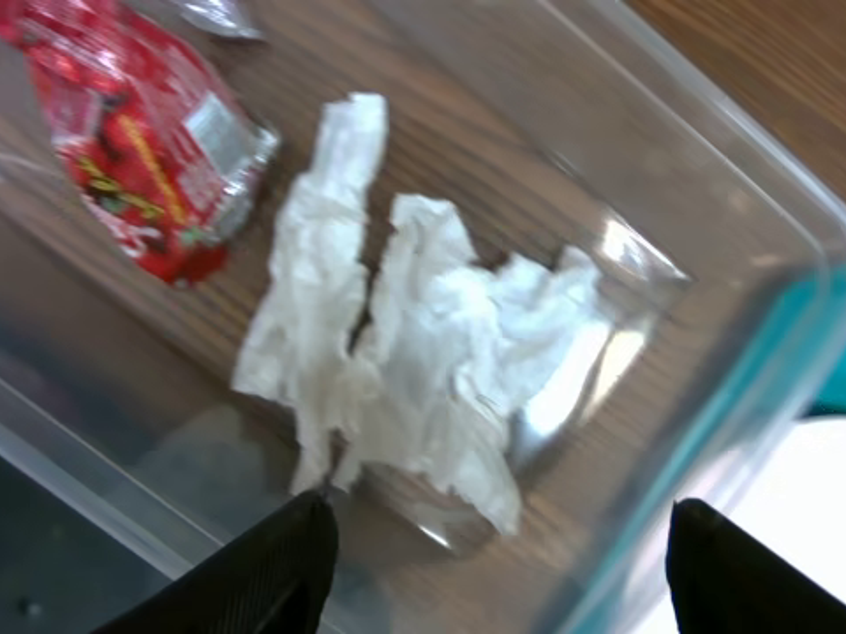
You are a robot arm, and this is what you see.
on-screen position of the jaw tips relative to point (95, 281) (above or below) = below
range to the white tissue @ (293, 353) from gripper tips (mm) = 140
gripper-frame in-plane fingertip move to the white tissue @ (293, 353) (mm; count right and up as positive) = -77, -32
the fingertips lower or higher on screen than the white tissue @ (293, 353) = lower
